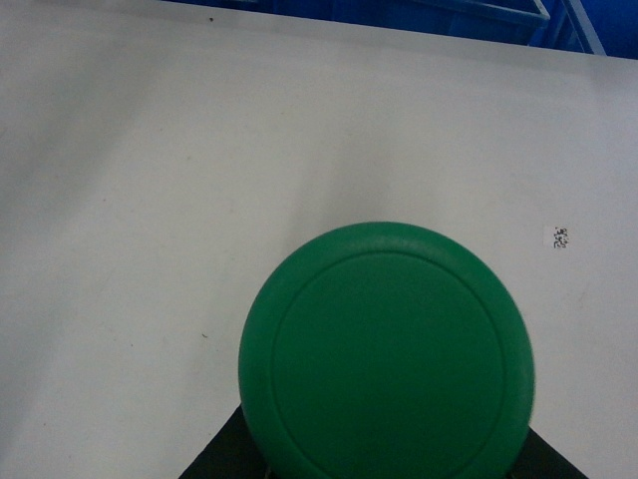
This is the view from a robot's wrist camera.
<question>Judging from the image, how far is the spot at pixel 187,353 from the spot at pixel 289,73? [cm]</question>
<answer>27.0 cm</answer>
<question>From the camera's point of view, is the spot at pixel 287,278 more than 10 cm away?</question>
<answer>No</answer>
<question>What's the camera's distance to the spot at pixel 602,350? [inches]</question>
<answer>9.8 in</answer>
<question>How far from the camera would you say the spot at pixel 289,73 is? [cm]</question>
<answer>37.6 cm</answer>
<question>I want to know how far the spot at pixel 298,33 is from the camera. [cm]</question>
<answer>40.9 cm</answer>
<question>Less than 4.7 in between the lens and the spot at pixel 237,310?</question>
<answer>No</answer>
